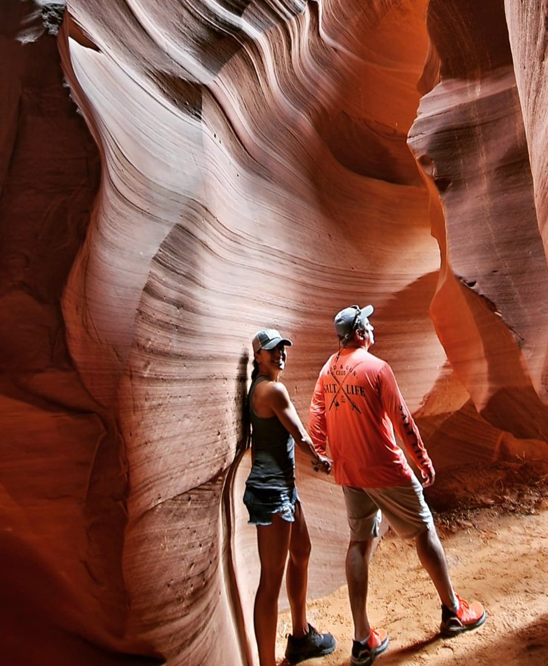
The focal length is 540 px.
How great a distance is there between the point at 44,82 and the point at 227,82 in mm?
1343

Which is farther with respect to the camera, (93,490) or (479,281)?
(479,281)

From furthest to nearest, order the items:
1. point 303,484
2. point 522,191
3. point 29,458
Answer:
point 303,484
point 522,191
point 29,458

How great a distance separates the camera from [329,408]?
2789 mm

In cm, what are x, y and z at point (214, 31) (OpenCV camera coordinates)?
(-31, -158, 282)

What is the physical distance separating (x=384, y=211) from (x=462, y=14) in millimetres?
1491

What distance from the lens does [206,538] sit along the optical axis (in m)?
2.37

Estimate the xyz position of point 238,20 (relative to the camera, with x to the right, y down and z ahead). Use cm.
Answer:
(-19, -170, 293)

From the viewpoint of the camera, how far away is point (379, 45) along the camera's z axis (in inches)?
168

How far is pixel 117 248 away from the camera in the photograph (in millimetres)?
2012

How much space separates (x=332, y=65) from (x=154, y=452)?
326 cm

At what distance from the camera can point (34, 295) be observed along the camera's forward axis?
1808 mm

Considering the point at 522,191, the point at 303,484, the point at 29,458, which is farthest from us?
the point at 303,484

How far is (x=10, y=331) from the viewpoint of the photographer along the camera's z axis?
1.80 metres

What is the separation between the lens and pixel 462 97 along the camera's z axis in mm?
3074

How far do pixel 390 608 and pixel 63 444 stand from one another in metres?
2.35

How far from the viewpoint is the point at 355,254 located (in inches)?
159

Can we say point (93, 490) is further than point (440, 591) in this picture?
No

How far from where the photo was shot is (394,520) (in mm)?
2668

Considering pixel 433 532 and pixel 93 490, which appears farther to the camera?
pixel 433 532

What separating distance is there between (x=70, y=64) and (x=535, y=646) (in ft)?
10.4

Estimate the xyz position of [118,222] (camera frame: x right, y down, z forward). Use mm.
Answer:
(-583, -413, 2018)

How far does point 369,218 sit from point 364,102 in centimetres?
92
